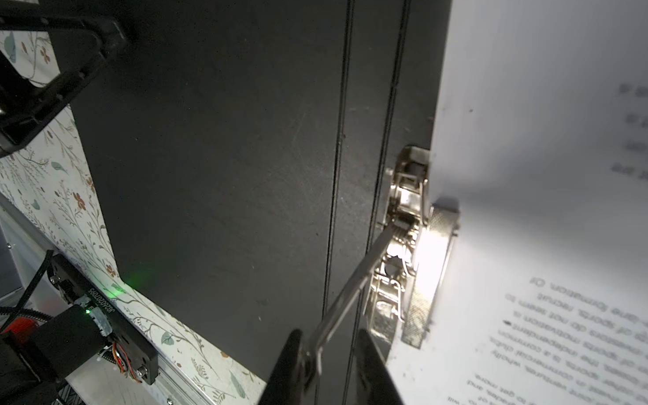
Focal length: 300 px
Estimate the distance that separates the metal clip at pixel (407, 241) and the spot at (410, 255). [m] 0.008 m.
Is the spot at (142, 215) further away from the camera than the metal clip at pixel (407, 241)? Yes.
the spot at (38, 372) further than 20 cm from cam Yes.
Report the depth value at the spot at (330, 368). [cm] 19.4 cm.
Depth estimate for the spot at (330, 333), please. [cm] 9.1 cm.
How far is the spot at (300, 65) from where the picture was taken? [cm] 12.1 cm.
